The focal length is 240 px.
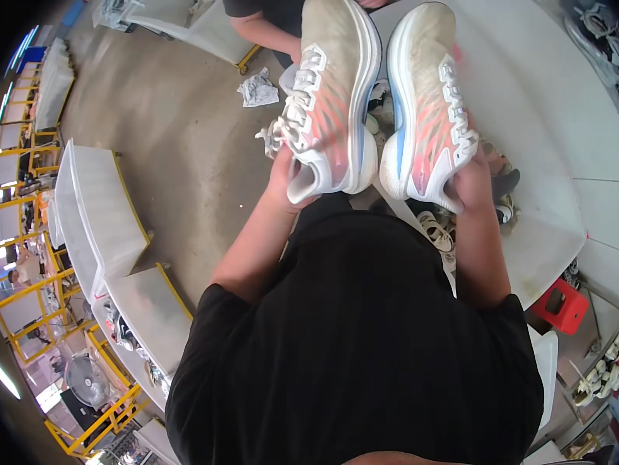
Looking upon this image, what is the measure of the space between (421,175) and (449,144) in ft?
0.167

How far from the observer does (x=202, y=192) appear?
5.819ft

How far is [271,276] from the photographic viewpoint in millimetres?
340

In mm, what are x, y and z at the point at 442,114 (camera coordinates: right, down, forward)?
(128, -119, 186)

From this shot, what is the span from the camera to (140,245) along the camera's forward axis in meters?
1.898

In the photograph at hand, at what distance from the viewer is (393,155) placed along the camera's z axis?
253mm

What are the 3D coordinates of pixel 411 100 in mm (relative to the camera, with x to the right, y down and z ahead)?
(101, -137, 200)

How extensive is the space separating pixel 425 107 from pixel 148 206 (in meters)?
2.575

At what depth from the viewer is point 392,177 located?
0.266m

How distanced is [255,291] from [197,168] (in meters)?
1.773

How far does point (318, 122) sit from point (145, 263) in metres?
2.685

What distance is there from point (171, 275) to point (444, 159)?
2475mm

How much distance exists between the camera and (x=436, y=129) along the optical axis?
0.654ft

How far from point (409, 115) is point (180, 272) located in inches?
91.40

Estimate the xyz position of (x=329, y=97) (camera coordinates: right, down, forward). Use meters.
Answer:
(0.017, -0.130, 0.203)

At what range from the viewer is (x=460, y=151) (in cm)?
19.8

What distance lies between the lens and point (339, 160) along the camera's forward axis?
25.3cm

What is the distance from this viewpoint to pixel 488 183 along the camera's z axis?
23.1cm
